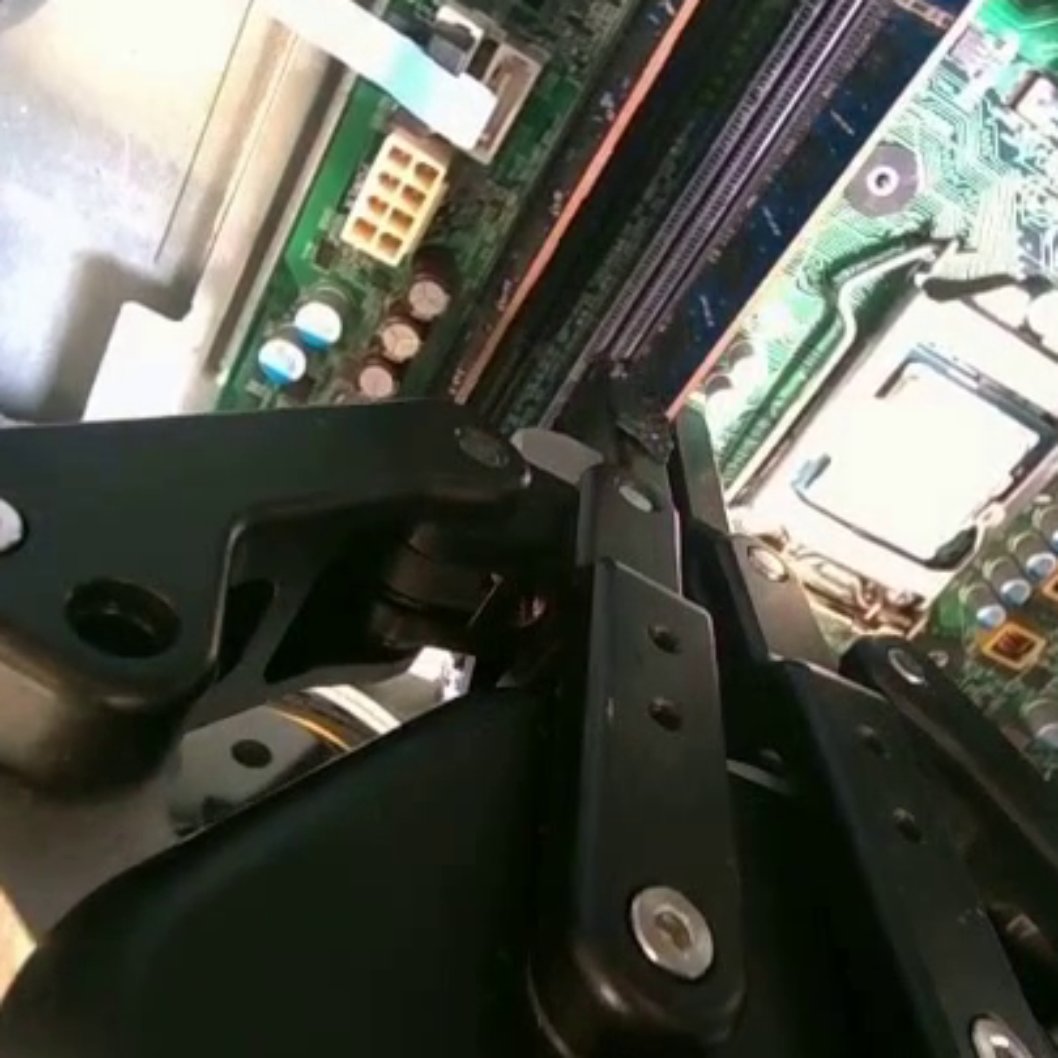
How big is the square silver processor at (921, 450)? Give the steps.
Actual size ≈ 5.5 cm
Opposite edges: (823, 558), (1022, 340)
Apparent size = √((1022 − 823)² + (558 − 340)²) = 295 px
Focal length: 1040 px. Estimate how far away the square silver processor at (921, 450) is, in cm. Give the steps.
Depth = focal length × actual size ÷ apparent size = 1040 × 5.5 ÷ 295 = 19.4 cm
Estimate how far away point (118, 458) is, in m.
0.084
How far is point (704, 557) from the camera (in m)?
0.129
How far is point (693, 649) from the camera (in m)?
0.096
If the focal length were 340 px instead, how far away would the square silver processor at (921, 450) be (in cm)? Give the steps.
Depth = focal length × actual size ÷ apparent size = 340 × 5.5 ÷ 295 = 6.3 cm
